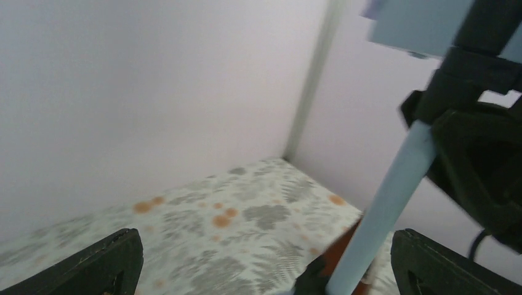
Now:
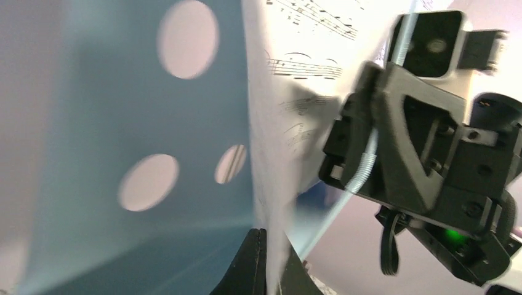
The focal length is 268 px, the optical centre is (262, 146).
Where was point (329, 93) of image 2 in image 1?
out of view
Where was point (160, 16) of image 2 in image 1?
out of view
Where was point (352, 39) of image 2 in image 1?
out of view
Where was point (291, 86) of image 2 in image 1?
out of view
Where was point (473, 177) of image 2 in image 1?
moved
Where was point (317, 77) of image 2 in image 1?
out of view
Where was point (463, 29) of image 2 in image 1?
out of view
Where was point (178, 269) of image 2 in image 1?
out of view
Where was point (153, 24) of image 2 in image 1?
out of view
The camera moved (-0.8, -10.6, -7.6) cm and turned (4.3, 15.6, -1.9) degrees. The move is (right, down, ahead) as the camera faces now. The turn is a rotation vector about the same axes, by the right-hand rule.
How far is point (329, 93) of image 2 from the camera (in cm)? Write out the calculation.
Same point in image 1: out of view, so can't triangulate
Estimated depth ≈ 16.5 cm
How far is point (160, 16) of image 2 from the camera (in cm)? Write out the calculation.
Same point in image 1: out of view, so can't triangulate
Estimated depth ≈ 6.8 cm
